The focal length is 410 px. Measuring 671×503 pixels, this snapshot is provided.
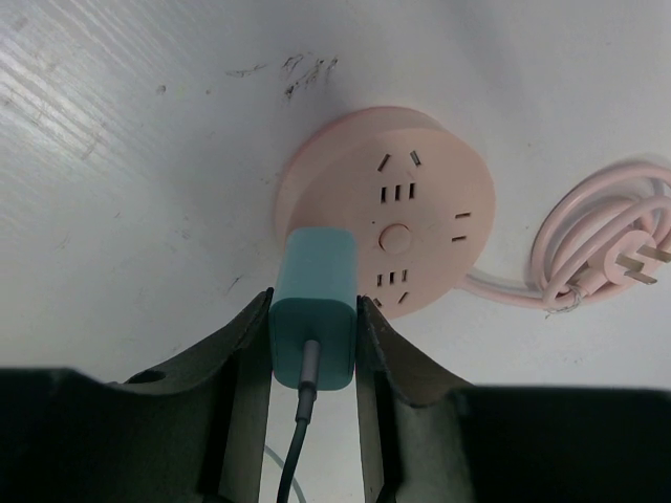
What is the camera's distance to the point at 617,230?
21.9 centimetres

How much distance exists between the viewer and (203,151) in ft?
0.558

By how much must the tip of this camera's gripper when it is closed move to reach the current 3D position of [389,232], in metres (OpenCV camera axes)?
(0.030, -0.027, 0.031)

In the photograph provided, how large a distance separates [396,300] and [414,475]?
17.9 centimetres

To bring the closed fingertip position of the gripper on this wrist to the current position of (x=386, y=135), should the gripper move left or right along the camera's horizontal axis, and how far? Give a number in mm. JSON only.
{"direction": "right", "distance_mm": 26}

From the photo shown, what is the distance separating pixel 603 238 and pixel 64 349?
28.9cm

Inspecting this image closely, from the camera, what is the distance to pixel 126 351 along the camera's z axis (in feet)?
0.715

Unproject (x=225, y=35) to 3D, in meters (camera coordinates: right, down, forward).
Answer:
(-0.039, -0.080, 0.149)

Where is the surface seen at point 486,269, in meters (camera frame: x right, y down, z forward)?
(0.095, 0.010, 0.253)

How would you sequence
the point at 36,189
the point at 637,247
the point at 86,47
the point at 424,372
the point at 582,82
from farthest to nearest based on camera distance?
1. the point at 637,247
2. the point at 582,82
3. the point at 36,189
4. the point at 86,47
5. the point at 424,372

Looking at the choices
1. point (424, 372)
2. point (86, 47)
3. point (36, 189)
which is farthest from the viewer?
point (36, 189)

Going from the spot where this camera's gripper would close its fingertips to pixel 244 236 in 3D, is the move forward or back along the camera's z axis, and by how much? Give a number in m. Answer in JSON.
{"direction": "forward", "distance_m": 0.048}

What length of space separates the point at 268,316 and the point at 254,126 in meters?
0.084

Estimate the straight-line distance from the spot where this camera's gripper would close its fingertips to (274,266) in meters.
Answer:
0.068

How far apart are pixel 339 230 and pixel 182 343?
0.399 feet

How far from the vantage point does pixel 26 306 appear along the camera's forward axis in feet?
0.619

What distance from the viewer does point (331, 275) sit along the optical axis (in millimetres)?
136

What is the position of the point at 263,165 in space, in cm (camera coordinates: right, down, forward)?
(-3.1, -3.9, 18.0)

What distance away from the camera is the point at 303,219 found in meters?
0.168

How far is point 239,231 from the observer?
19.5cm

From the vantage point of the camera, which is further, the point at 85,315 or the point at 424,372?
the point at 85,315

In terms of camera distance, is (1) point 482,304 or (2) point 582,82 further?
(1) point 482,304

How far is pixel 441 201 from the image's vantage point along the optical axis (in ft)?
0.590

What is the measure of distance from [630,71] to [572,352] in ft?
0.737

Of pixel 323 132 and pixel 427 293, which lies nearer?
pixel 323 132

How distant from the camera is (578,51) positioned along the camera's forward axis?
0.187 metres

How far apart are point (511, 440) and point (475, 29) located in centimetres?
18.2
